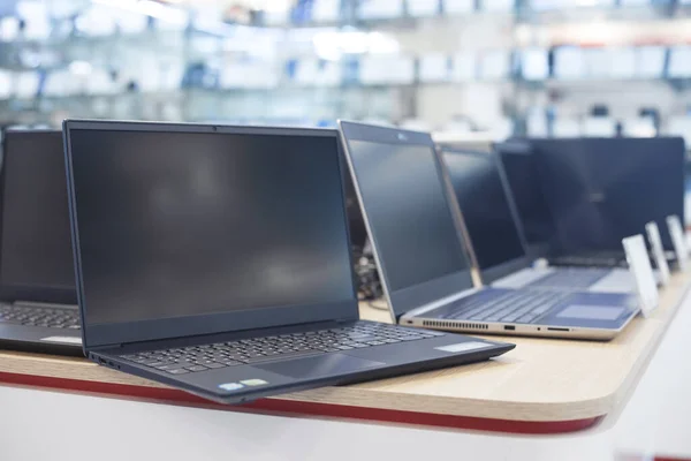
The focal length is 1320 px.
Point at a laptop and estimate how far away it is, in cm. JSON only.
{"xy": [229, 262], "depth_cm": 140.6}
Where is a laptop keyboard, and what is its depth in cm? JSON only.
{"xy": [275, 348], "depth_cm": 132.3}
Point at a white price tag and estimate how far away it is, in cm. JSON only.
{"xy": [642, 273], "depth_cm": 163.0}
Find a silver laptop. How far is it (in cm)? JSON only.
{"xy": [443, 256], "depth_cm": 171.6}
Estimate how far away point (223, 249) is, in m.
1.406
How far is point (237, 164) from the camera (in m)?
1.433
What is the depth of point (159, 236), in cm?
135.9
